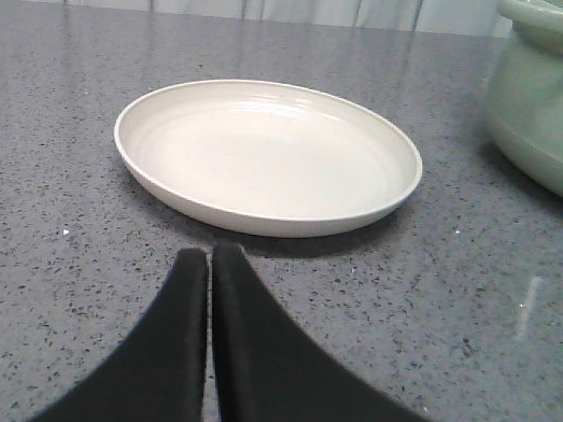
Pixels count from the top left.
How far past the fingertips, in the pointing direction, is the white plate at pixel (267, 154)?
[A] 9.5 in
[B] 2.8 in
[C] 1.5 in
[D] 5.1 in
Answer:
A
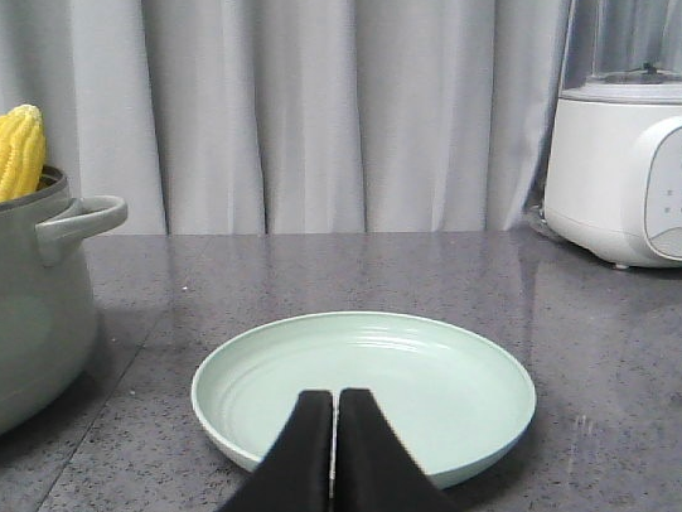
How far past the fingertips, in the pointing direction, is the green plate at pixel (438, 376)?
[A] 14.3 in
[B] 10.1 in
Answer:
B
